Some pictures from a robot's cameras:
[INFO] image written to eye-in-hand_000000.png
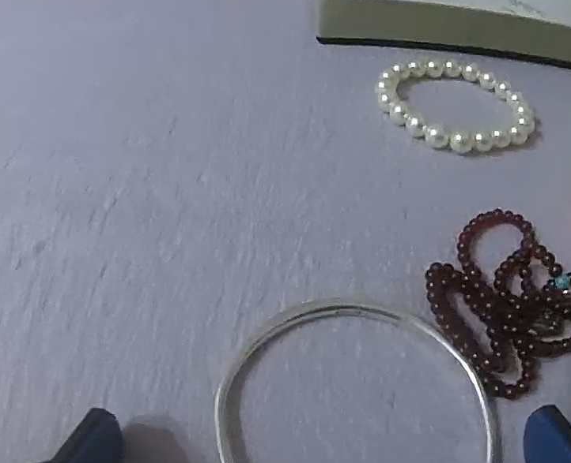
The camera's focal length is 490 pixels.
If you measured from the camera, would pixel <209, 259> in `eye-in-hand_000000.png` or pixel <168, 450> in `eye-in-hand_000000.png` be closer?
pixel <168, 450> in `eye-in-hand_000000.png`

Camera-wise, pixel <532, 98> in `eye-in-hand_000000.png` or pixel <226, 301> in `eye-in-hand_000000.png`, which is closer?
pixel <226, 301> in `eye-in-hand_000000.png`

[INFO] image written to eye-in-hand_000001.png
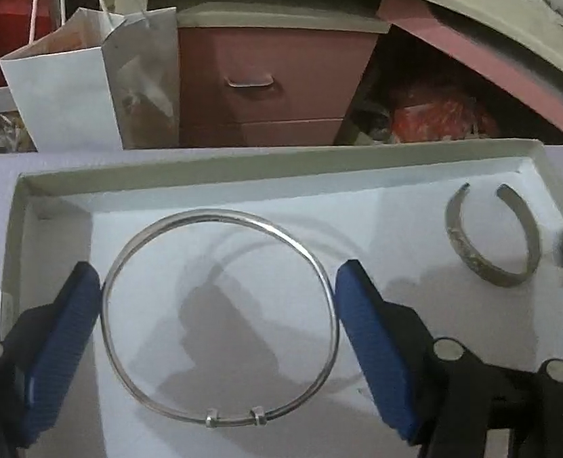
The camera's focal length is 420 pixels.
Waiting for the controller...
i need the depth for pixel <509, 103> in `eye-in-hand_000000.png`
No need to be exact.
20 cm

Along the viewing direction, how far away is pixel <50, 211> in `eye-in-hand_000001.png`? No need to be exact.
15 cm

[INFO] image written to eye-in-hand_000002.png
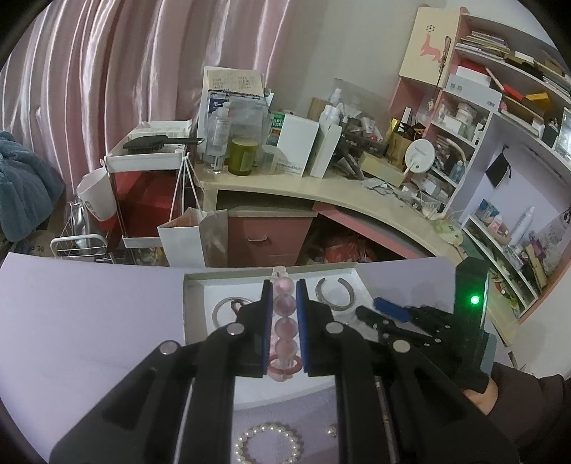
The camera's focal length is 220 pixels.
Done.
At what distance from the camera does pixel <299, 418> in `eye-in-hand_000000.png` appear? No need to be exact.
11 cm

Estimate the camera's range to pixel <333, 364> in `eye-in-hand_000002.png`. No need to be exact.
7 cm

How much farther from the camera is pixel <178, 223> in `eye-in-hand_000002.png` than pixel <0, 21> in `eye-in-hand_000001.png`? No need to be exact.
20 cm

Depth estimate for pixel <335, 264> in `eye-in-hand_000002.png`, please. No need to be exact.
37 cm

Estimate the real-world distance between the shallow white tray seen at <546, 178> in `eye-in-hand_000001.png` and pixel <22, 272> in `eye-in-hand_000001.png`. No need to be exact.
29 cm

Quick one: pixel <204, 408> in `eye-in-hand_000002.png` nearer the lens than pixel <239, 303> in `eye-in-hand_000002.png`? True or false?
true

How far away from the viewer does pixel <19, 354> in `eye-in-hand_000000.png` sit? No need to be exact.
13 cm

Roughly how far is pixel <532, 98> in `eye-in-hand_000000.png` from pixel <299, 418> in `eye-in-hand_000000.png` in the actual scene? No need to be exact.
19 cm

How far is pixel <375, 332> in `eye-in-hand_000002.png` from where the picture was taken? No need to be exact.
30 cm

